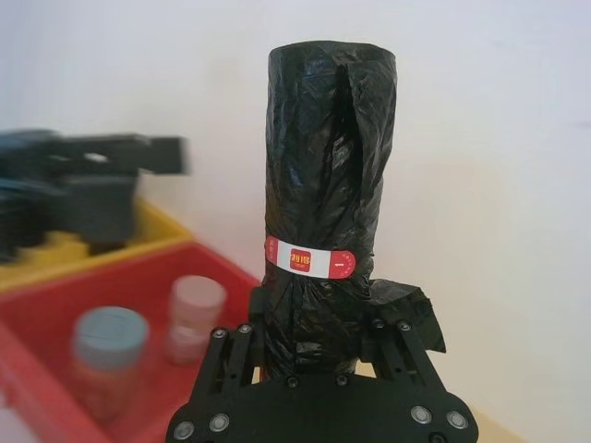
depth reading for the spot at 507,394:
33.0 centimetres
real distance the spot at 358,293 to the bag at 329,147:
5.7 centimetres
spatial distance the spot at 525,231 to the spot at 130,17:
52.6 centimetres
the spot at 471,281 z-depth:
33.0 centimetres
the spot at 525,231 vs the bag at 329,147 closest:
The bag at 329,147
lens-to-spot at 130,17 distance:
47.4 centimetres
viewer distance to the spot at 571,262:
29.1 centimetres
the spot at 358,293 distance from viewpoint:
13.4 centimetres
